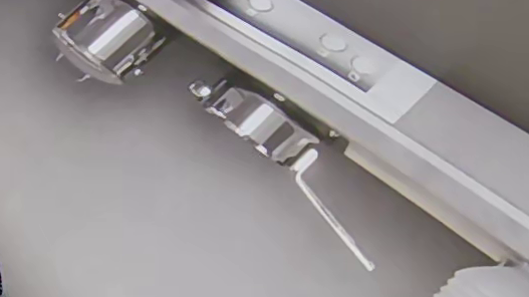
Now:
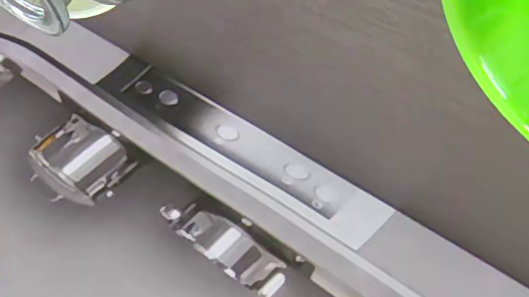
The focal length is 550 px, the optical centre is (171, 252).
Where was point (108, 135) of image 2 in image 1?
[135, 10]
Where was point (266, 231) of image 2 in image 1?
[300, 106]
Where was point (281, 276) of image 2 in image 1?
[314, 151]
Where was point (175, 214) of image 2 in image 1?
[205, 91]
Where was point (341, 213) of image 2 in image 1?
[379, 85]
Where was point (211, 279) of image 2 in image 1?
[242, 155]
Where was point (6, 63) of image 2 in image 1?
out of view
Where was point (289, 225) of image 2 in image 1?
[324, 99]
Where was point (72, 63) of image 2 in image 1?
out of view
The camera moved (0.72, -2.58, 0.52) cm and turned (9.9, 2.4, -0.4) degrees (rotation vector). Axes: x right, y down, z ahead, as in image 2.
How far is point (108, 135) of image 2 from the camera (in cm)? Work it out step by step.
In image 1: (135, 10)
Lens distortion: small
With the camera's turn undone = (135, 10) rotated by (-9.9, -2.4, 0.4) degrees = (116, 115)
Disparity in y = 115 - 135 = -20 px
Pixels from centre = 115 - 252 = -137 px
Depth = (focal length × move down - pixels from centre × move ahead) / disparity = (550 × (-2.58) - (-137) × 0.52) / (-20) = (-1419 - (-71.24)) / (-20) = -1347.76 / (-20) = 67.4 cm
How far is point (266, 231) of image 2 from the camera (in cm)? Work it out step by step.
In image 1: (300, 106)
Lens distortion: small
With the camera's turn undone = (300, 106) rotated by (-9.9, -2.4, 0.4) degrees = (273, 206)
Disparity in y = 206 - 231 = -25 px
Pixels from centre = 206 - 252 = -46 px
Depth = (focal length × move down - pixels from centre × move ahead) / disparity = (550 × (-2.58) - (-46) × 0.52) / (-25) = (-1419 - (-23.92)) / (-25) = -1395.08 / (-25) = 55.8 cm
